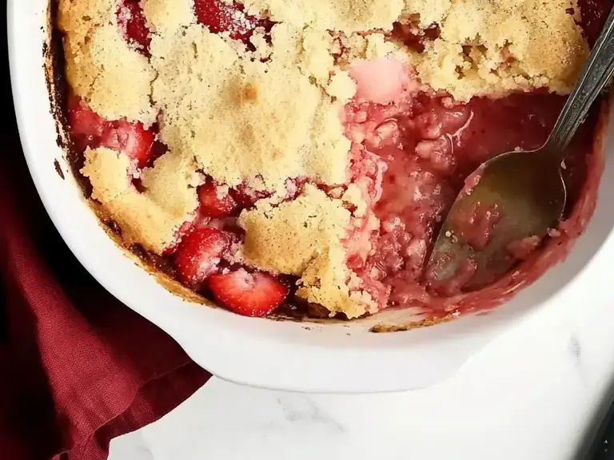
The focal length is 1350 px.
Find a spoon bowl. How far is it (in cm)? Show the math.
Location: (499, 218)
Endpoints: (436, 287), (558, 149)
Size in pixels = sqrt((558 - 436)^2 + (287 - 149)^2) = 184 px
Actual size ≈ 6.9 cm
Depth = focal length * actual size / size in pixels = 1350 * 6.9 / 184 = 50.6 cm
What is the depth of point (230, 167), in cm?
49.6
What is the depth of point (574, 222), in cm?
50.1
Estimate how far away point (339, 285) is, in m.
0.501
